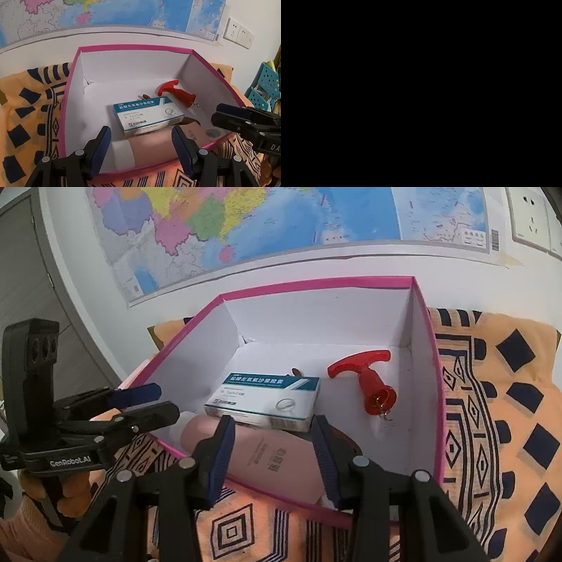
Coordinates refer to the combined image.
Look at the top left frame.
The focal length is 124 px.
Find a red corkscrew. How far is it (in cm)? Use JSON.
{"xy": [179, 93], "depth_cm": 29.8}
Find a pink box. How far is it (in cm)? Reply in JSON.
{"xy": [133, 47], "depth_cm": 26.3}
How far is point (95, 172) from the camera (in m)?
0.07
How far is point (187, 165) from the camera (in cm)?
7.0
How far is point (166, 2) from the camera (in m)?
0.24
